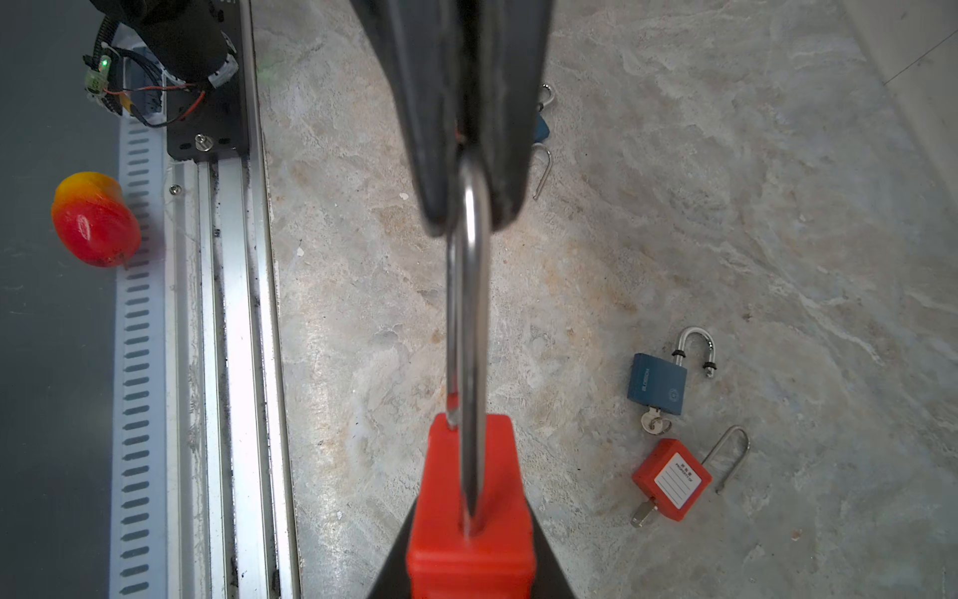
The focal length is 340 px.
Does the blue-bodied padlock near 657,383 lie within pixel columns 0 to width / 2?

no

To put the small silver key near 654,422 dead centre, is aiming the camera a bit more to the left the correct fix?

no

